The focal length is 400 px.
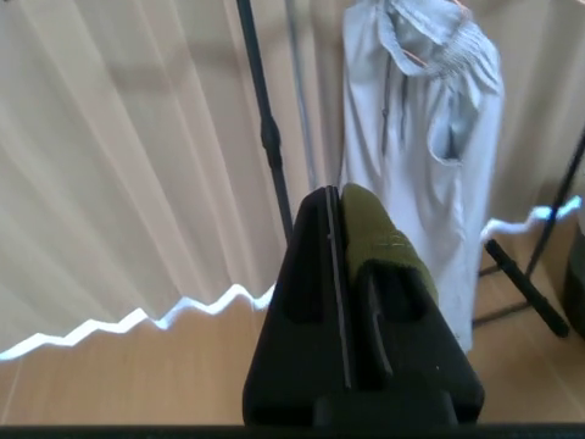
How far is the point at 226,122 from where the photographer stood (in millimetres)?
964

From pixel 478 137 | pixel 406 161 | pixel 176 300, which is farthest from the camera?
pixel 176 300

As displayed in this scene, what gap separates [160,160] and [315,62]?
437 mm

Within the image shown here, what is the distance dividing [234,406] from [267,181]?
68.6cm

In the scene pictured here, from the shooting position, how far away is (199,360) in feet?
4.363

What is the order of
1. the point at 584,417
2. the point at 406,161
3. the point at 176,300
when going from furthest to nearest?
the point at 176,300 → the point at 584,417 → the point at 406,161

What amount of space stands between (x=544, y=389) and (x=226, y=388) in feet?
3.067

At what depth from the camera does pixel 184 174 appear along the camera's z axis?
1.057 m

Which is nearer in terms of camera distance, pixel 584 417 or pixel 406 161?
pixel 406 161

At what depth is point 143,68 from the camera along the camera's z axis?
33.18 inches

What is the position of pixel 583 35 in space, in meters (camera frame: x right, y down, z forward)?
(0.756, -0.478, 0.996)

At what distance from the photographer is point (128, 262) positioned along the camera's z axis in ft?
4.042

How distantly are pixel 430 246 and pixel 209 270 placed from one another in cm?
78.3

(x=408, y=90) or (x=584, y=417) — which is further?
(x=584, y=417)

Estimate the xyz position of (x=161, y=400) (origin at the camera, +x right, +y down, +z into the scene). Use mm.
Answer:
(-412, 569, 1259)

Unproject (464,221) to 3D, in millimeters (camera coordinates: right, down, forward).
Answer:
(284, 3, 643)

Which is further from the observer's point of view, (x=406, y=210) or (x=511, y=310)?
(x=511, y=310)

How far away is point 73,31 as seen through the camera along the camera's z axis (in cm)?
75.1

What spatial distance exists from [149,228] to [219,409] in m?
0.583

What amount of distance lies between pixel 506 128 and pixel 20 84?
123.9cm

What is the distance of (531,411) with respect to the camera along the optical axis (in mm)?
1053

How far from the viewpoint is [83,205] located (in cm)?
105.0

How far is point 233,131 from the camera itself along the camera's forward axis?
0.995 metres
